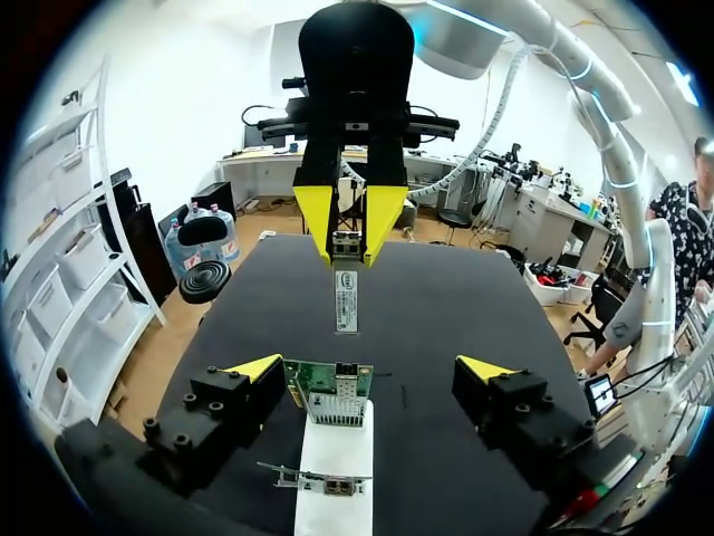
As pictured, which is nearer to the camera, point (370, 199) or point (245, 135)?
point (370, 199)

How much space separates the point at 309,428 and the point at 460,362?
0.22 meters

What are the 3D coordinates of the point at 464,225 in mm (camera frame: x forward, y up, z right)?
(1760, 388, 783)

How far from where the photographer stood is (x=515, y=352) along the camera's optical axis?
0.33 meters

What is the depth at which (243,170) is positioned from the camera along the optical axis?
8.556ft

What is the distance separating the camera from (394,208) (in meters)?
0.13

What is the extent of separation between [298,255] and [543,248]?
1.90 metres

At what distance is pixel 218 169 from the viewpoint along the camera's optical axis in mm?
2142

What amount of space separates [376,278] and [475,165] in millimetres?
2265

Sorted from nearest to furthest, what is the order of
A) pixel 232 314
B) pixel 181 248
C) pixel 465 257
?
1. pixel 232 314
2. pixel 465 257
3. pixel 181 248

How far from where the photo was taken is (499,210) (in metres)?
2.37

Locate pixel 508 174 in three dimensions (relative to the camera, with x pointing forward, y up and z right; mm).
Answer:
(1781, 923, 1319)

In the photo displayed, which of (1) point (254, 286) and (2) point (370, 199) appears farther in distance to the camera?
(1) point (254, 286)

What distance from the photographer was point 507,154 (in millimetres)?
1836

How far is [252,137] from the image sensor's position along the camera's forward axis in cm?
245.0

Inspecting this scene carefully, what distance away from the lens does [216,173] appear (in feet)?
7.02

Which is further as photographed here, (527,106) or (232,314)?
(527,106)

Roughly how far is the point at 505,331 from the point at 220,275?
1213 mm

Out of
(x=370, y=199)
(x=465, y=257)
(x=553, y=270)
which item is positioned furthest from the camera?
(x=553, y=270)

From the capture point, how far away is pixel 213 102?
1.63 meters

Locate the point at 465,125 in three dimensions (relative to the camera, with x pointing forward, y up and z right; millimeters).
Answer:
(2226, 1760, 1170)

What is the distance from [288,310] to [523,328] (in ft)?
1.45

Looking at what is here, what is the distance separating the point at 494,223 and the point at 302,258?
2.67 meters
